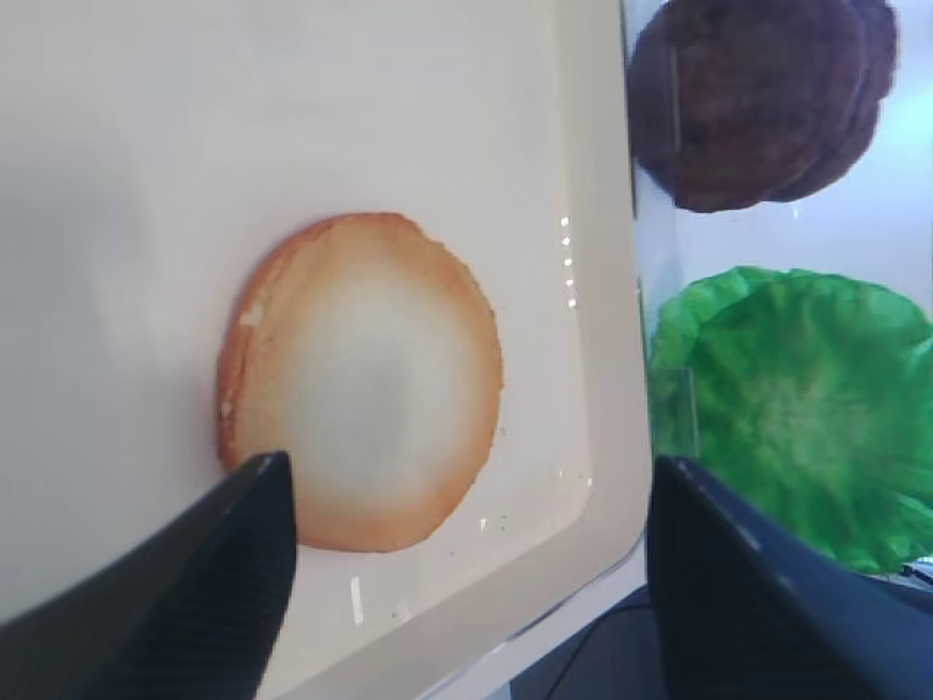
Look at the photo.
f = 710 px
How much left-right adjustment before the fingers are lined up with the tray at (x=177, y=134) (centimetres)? left 7.2 cm
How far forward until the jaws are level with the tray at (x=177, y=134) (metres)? about 0.080 m
